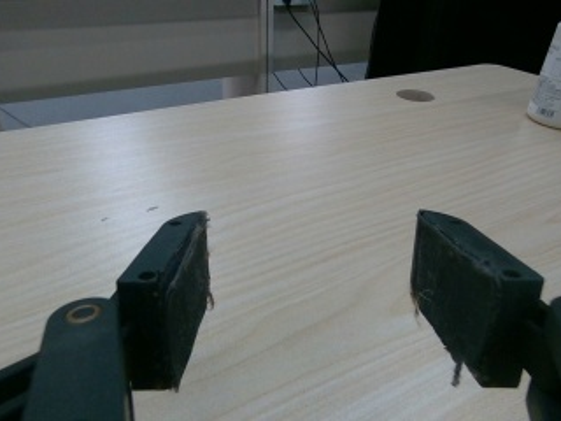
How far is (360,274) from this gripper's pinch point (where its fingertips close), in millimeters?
112

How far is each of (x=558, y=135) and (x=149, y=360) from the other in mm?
462

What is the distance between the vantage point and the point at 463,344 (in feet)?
0.255

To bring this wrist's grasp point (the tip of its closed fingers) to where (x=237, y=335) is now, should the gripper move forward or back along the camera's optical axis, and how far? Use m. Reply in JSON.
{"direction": "forward", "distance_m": 0.066}

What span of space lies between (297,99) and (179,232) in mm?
400

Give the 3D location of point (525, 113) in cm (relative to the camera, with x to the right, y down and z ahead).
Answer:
(28.9, -11.5, 44.6)

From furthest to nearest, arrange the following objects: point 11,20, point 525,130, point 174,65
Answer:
point 174,65 → point 11,20 → point 525,130

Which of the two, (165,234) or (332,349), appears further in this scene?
(332,349)

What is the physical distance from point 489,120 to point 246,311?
37.6cm

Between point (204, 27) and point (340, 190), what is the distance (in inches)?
51.47

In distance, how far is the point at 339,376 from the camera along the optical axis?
0.164m

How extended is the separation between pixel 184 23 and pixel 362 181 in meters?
1.284

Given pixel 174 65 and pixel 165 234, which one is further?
pixel 174 65

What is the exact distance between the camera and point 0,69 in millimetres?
1159

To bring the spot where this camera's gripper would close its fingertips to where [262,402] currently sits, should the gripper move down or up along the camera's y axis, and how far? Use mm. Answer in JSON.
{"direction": "down", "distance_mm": 71}

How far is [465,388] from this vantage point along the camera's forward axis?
161mm

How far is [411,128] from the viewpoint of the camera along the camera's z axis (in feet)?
1.293

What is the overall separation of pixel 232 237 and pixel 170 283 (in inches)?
6.49

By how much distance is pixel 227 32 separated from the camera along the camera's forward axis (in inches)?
56.02

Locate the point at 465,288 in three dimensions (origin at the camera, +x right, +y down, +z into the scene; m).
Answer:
(0.038, 0.016, 0.077)

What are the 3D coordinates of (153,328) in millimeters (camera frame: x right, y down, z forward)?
(-23, 22, 69)

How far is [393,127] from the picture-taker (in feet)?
1.298

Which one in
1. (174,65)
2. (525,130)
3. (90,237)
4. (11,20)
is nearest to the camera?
(90,237)

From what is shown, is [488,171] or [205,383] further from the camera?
[488,171]

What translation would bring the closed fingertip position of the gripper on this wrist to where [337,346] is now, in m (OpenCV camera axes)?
(0.016, 0.056, 0.063)

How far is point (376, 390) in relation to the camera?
15.9cm

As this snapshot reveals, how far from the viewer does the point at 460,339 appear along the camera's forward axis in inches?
3.11
